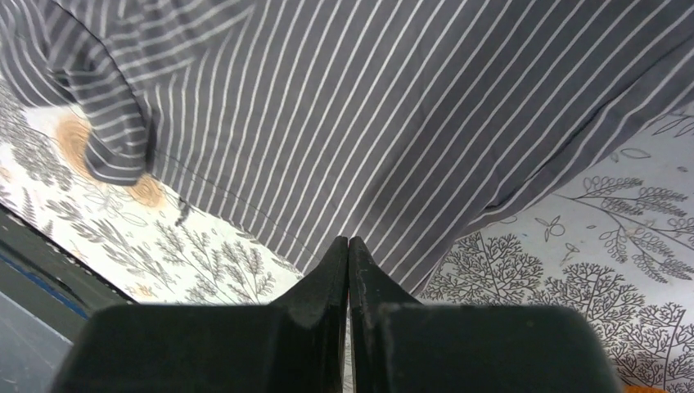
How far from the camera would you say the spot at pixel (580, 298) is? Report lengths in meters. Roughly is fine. 0.16 m.
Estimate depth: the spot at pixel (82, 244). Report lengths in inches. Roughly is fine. 10 in.
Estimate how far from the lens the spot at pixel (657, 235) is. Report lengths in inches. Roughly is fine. 5 in.
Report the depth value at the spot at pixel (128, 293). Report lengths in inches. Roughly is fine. 11 in.
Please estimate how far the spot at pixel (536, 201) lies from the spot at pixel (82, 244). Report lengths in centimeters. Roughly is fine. 30 cm.
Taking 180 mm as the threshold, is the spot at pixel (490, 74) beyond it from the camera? Nope.
